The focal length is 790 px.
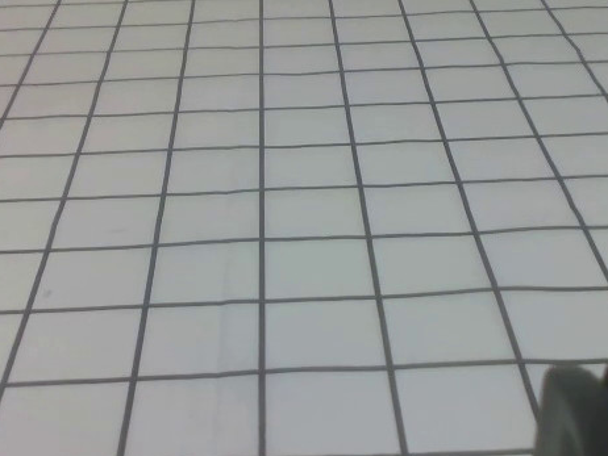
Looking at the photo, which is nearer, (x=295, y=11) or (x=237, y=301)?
(x=237, y=301)

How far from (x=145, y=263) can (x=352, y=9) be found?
280 mm

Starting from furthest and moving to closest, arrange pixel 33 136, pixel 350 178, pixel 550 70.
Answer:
pixel 550 70
pixel 33 136
pixel 350 178

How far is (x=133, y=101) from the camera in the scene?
0.46 m

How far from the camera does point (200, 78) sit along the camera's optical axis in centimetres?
47.8

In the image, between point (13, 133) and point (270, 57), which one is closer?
point (13, 133)

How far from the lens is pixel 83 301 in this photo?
32.5 cm

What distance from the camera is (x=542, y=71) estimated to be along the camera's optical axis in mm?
468

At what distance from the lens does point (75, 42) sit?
52.1 centimetres

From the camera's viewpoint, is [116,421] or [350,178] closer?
[116,421]

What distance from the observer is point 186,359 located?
0.30 metres

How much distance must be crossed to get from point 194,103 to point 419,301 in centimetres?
19.9

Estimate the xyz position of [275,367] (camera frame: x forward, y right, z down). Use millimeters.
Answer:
(294, -11, 52)

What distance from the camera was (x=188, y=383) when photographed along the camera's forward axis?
0.29 m

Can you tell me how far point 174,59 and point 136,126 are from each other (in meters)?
0.08

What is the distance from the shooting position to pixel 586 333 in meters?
0.30

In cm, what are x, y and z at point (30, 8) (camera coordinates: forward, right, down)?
(56.7, -19.1, -15.3)

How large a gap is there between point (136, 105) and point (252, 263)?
0.16 meters

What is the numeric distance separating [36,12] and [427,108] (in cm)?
29.3

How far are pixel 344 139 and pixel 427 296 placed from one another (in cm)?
12.4

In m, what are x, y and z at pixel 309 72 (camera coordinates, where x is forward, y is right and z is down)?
(0.478, 0.003, -0.092)

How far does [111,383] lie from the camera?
29.0cm

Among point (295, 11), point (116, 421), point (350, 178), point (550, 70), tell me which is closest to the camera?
point (116, 421)
